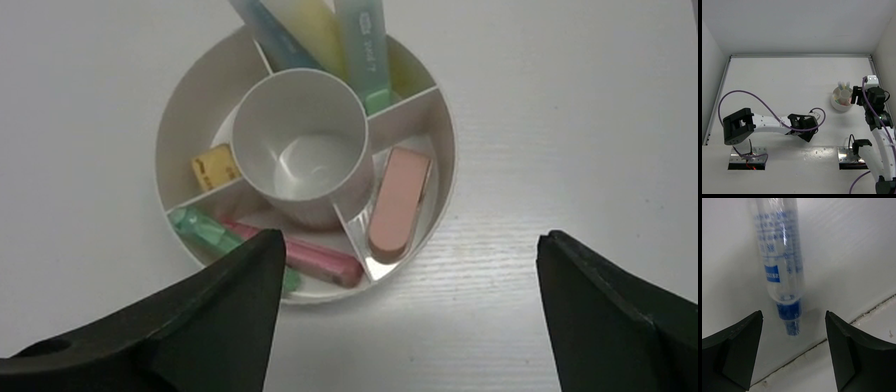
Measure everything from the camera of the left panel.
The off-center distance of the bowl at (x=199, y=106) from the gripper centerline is 114 mm left.
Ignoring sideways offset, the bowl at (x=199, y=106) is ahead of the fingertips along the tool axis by 136 mm.
